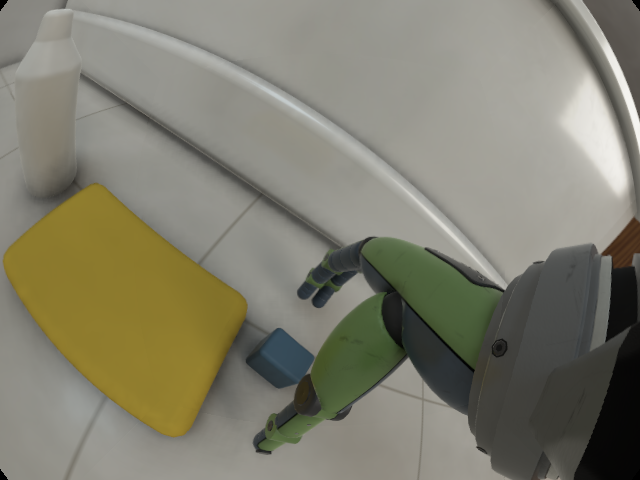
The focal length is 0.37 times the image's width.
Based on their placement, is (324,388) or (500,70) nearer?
(324,388)

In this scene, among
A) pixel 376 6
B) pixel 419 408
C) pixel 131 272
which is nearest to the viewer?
pixel 131 272

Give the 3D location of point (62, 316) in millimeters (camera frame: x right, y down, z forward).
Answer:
(-162, 48, 79)

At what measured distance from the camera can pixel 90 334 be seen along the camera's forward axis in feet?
0.289

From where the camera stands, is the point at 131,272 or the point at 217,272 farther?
the point at 217,272

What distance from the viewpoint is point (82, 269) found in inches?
4.12

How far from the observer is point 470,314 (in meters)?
0.051

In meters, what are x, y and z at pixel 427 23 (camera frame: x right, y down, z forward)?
(0.119, -0.239, 0.164)

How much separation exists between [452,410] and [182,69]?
63.0 cm

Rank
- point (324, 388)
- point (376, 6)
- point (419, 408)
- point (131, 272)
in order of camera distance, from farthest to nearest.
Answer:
point (419, 408) → point (376, 6) → point (131, 272) → point (324, 388)

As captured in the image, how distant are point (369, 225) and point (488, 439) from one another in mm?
290

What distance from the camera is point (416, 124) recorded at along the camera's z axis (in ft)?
0.788

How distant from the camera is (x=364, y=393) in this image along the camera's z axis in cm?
7.9

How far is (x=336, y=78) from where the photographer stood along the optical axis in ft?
0.751

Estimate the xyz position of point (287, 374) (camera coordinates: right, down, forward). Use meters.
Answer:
(-0.023, 0.097, 0.151)

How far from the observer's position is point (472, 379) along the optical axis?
1.65 inches

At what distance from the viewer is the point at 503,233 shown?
0.287 metres

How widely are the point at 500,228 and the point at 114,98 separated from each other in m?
0.690

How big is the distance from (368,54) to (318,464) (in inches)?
16.08

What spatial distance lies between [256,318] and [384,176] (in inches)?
8.35

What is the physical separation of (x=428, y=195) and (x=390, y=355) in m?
0.265

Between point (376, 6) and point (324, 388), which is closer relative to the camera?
point (324, 388)

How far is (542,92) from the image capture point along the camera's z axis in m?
0.160
